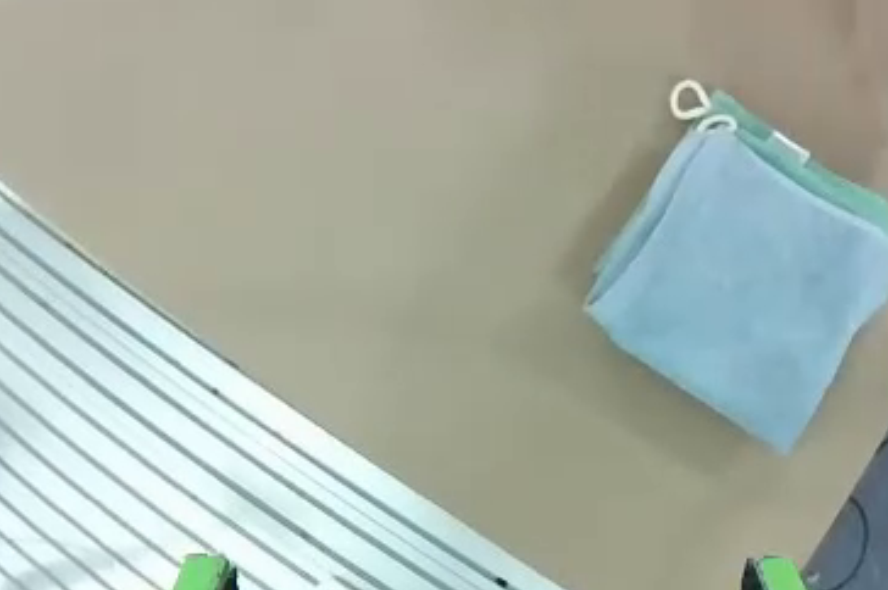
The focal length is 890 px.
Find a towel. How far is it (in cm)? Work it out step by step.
Location: (752, 262)
Endpoints: (644, 202), (849, 338)
Size in pixels = √((849 − 644)² + (338 − 202)²) = 246 px
Actual size ≈ 17.2 cm
Depth = focal length × actual size / size in pixels = 890 × 17.2 / 246 = 62.2 cm
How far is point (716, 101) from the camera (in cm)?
64.5
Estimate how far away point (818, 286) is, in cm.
58.6
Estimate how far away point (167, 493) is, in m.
0.75
